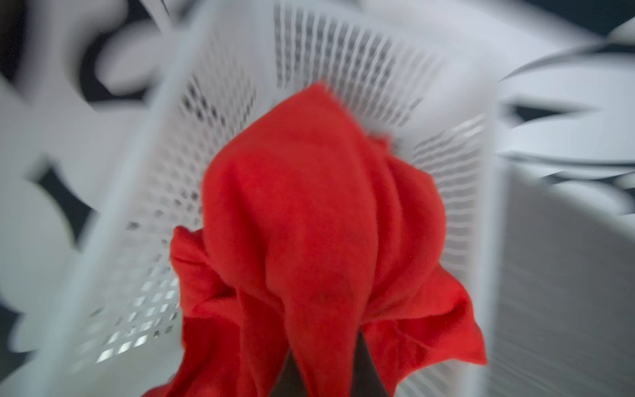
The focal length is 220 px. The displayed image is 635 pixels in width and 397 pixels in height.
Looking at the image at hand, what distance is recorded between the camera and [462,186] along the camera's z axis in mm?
188

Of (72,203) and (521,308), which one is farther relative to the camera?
(521,308)

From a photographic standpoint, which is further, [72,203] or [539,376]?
[539,376]

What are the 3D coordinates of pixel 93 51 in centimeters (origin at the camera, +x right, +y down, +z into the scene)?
(-14.1, -7.9, 13.5)

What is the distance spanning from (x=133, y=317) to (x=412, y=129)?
31.9 cm

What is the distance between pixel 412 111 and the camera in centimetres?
25.4

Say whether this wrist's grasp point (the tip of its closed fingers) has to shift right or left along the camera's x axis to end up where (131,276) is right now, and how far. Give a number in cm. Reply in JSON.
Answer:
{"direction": "left", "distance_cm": 14.3}

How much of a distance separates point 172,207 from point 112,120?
71 mm

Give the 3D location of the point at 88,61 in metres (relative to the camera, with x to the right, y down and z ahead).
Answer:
(-0.144, -0.073, 0.134)

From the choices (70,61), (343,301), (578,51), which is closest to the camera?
(343,301)

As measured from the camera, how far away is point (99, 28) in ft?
0.434

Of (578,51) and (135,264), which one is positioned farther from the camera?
(578,51)

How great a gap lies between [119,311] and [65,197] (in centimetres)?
8.4

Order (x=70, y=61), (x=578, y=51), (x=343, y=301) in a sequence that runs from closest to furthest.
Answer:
(x=343, y=301), (x=70, y=61), (x=578, y=51)

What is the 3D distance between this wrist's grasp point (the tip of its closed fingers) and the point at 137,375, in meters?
0.193

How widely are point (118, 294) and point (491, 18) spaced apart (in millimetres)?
373

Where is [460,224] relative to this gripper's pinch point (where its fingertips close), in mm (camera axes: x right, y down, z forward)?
(110, -25, 85)

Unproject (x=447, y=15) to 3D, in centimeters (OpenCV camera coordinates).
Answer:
(11.9, -16.0, 21.6)

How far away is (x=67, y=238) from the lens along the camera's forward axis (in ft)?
0.527

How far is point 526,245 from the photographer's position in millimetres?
285

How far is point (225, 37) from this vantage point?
197mm

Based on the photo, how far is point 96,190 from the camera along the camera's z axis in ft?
0.560

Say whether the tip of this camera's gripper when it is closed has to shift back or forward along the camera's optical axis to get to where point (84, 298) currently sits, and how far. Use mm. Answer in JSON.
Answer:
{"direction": "forward", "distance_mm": 43}

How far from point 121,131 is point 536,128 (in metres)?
0.431

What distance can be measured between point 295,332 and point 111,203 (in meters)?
0.160

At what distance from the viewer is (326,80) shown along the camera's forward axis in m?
0.248

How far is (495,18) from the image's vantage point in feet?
0.661
